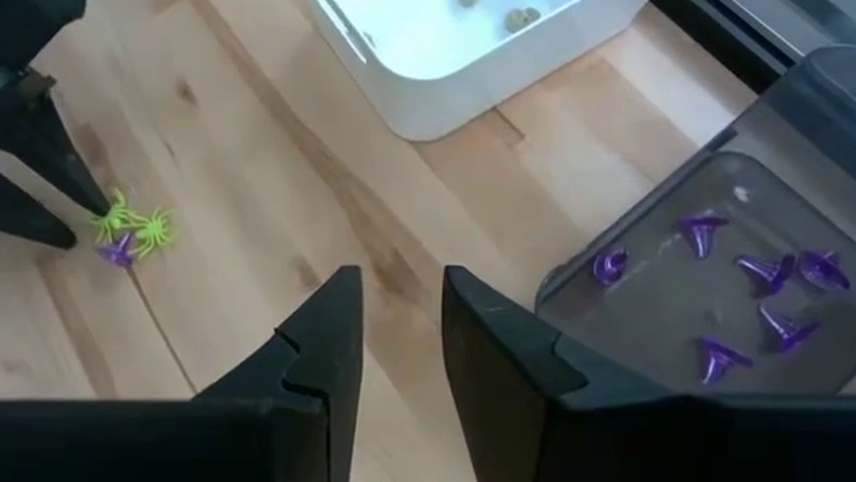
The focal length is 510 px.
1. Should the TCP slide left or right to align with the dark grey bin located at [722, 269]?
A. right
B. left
A. right
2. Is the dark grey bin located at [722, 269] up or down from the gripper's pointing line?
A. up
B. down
B. down
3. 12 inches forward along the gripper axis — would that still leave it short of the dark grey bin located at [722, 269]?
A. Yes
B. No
B. No
